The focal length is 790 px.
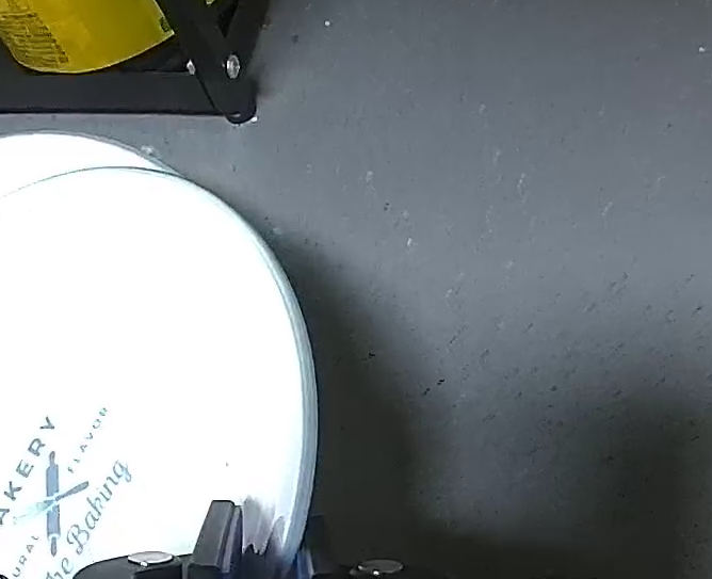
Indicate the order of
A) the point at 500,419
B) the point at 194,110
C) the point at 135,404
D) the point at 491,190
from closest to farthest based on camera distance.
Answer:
the point at 135,404 → the point at 500,419 → the point at 491,190 → the point at 194,110

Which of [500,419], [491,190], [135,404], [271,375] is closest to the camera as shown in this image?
[271,375]

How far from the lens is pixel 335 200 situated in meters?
0.251

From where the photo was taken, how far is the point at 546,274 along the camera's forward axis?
0.747 ft

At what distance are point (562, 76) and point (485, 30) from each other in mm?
34

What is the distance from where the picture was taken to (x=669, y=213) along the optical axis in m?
0.228

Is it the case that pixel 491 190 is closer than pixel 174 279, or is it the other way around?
pixel 174 279

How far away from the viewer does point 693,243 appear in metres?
0.223

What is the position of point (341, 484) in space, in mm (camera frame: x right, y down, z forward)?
(-4, 54, 214)

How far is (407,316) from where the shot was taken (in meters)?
0.231

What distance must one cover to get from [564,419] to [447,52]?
134 millimetres

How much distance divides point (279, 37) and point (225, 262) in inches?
5.72

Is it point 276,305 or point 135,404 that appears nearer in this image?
point 276,305

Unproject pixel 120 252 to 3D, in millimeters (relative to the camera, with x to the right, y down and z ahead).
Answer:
(-58, -10, 189)

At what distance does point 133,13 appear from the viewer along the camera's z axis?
24.0cm

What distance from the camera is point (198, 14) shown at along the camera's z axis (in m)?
0.226

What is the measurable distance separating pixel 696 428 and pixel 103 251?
0.164m

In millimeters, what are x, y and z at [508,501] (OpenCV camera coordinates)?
(41, 56, 203)

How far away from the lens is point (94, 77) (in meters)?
0.261

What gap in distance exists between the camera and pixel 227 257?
171 mm

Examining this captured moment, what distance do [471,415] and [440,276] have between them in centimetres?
4.3

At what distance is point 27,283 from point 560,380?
0.148m
